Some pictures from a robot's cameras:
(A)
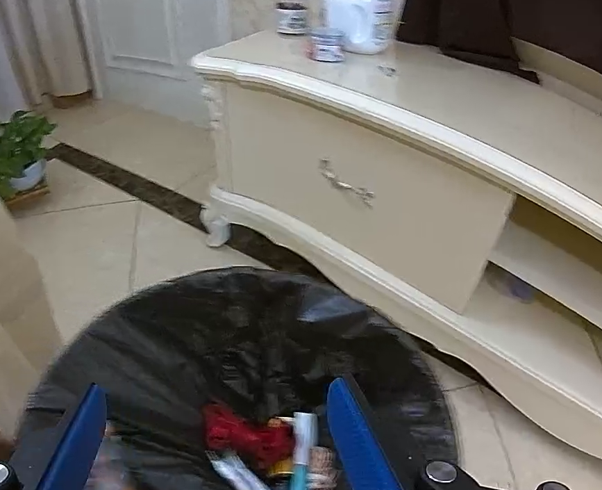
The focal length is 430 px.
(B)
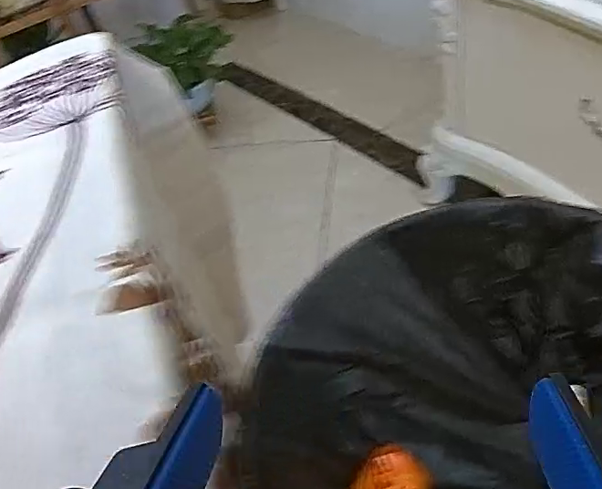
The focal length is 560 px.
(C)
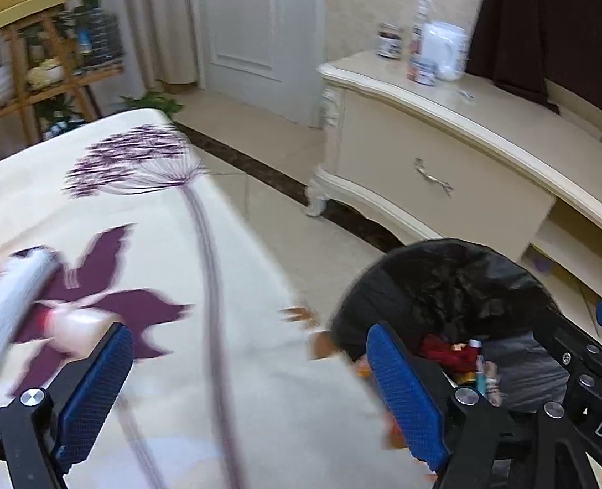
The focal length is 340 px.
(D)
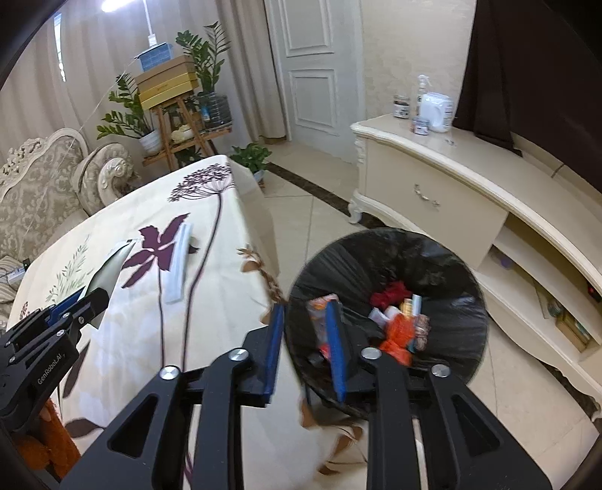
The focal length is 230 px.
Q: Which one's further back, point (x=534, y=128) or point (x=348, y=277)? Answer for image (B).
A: point (x=534, y=128)
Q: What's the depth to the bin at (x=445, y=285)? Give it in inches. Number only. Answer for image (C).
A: 14.0
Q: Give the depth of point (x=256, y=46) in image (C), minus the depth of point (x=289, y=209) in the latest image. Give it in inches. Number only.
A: 7.9
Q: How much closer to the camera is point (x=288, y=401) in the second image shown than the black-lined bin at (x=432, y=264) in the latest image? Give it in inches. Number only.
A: 1.7
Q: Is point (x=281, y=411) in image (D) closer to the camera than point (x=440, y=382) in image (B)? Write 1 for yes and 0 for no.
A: 1
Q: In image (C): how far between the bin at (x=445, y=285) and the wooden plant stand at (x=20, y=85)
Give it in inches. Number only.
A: 49.8
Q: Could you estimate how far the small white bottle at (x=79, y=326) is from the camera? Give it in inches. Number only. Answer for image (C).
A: 5.1
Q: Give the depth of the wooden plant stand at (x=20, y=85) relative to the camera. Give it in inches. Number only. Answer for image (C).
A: 29.4
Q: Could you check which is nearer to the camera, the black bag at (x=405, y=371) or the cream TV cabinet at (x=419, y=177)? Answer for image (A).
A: black bag
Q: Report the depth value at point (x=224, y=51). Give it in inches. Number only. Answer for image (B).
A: 74.0
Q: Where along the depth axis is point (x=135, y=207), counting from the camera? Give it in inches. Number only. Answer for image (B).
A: 9.4
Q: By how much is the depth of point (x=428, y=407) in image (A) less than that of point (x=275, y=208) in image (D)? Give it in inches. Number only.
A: 42.7
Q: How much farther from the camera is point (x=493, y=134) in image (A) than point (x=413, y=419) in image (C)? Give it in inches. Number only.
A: 20.6
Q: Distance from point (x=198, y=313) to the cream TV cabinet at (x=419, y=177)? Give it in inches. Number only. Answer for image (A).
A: 19.0
